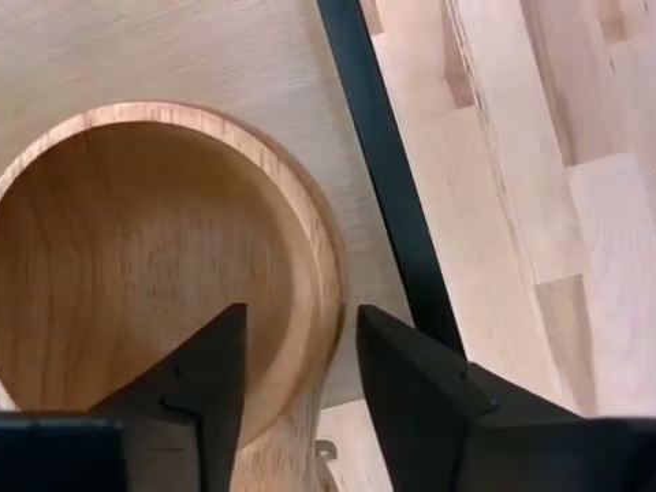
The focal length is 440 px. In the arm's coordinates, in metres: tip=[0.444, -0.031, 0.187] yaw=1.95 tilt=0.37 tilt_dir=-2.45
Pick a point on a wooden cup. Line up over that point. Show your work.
Wooden cup: at (155, 220)
Where the gripper would land: (314, 301)
Error right in the picture: about -0.045 m
Error up in the picture: about 0.028 m
Picture right, in the arm's axes = (cos(yaw), sin(yaw)) = (cos(1.95), sin(1.95)) = (-0.370, 0.929)
Picture up, in the arm's axes = (-sin(yaw), cos(yaw)) = (-0.929, -0.370)
Move = error right * picture right + error up * picture up = -0.045 * (-0.370, 0.929) + 0.028 * (-0.929, -0.370) = (-0.009, -0.052) m
New position = tip + move = (0.444, -0.031) + (-0.009, -0.052) = (0.435, -0.083) m
Distance to move = sqrt((-0.009)^2 + (-0.052)^2) = 0.053 m
Lined up already (within 0.02 m)? 0.053 >= 0.02, so no
